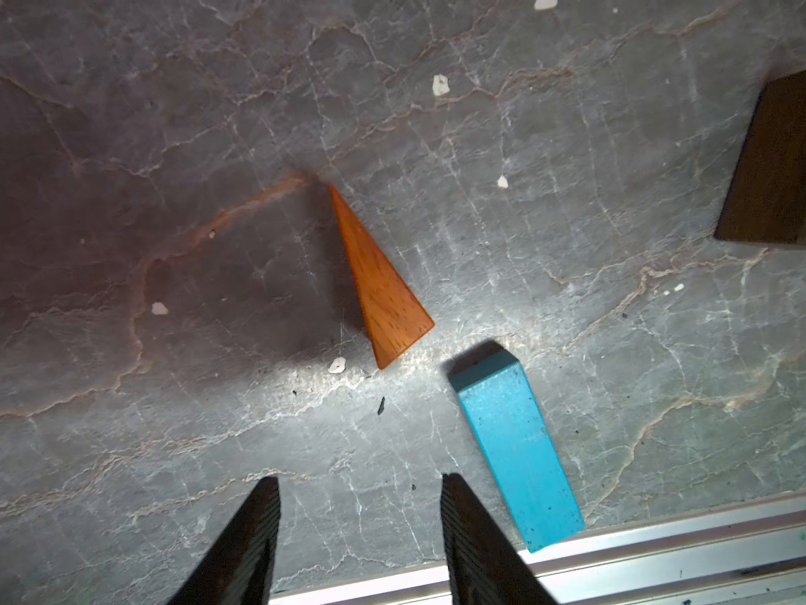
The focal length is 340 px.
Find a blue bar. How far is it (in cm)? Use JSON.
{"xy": [515, 444], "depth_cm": 15.0}
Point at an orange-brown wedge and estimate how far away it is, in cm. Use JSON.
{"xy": [378, 283], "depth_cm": 11.7}
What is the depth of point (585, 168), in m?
0.142
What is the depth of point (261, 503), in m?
0.082
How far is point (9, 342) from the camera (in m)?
0.145
